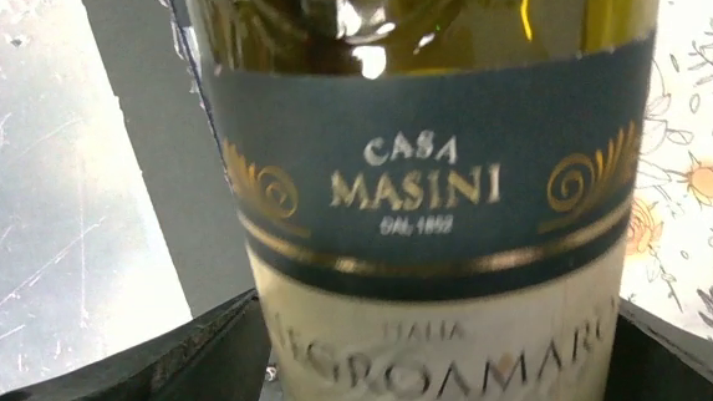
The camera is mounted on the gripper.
- Give me the depth of the wine bottle at x=428, y=54. I need it in mm. Just the number.
= 62
- The wine bottle at x=428, y=54 sideways from the fingers: how far (mm)? Just the number. Positive means right.
= 1
